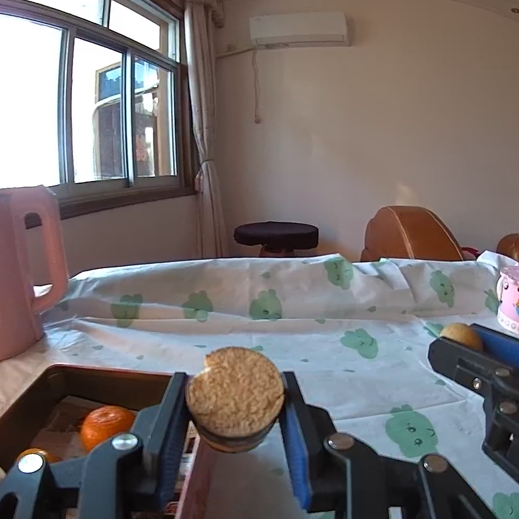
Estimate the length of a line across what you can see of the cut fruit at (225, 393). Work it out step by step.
Actual span ≈ 2.9 cm
Endpoints: (197, 374), (272, 424)
Span in the image = √((272 - 197)² + (424 - 374)²) = 90 px
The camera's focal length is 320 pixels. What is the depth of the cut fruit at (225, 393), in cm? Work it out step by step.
Depth = focal length · actual span / span in the image = 320 · 2.9 / 90 = 10.3 cm
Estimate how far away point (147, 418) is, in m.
0.092
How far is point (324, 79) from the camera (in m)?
2.003
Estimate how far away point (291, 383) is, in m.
0.106
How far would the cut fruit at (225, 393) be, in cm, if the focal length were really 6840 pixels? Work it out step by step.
Depth = focal length · actual span / span in the image = 6840 · 2.9 / 90 = 220.4 cm
